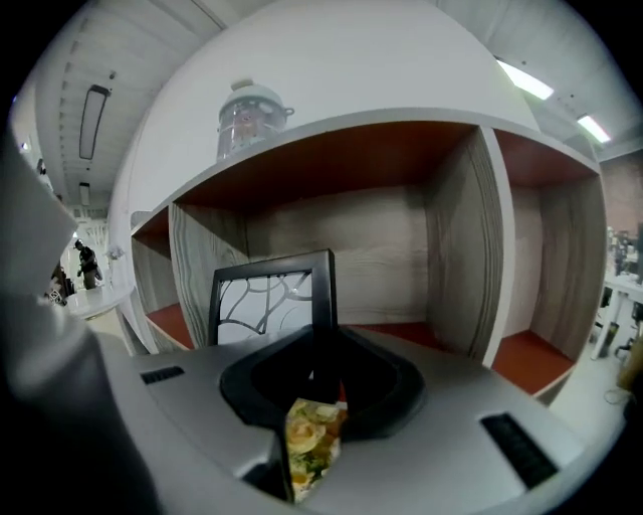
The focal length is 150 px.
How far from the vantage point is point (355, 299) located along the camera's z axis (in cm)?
22.2

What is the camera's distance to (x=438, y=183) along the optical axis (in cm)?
13.6

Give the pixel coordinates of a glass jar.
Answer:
(248, 114)

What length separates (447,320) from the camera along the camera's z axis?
136mm

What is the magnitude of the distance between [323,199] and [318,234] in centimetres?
5.3

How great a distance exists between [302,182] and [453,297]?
0.208 meters

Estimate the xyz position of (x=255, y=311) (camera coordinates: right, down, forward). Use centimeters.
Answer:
(-6.3, 5.1, 12.8)

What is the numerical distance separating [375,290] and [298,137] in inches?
8.03

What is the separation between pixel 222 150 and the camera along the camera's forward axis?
0.147 meters

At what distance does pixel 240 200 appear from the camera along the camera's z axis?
0.191m

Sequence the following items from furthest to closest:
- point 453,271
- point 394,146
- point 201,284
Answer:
point 201,284
point 453,271
point 394,146

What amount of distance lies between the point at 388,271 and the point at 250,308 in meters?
0.179

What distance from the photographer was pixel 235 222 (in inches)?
9.15

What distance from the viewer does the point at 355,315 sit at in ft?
0.734

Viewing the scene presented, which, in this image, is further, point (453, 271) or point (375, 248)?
point (375, 248)

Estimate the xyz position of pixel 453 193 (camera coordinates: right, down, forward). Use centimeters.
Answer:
(12.3, -5.9, 11.3)

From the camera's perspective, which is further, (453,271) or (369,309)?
(369,309)

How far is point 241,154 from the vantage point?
0.345 ft
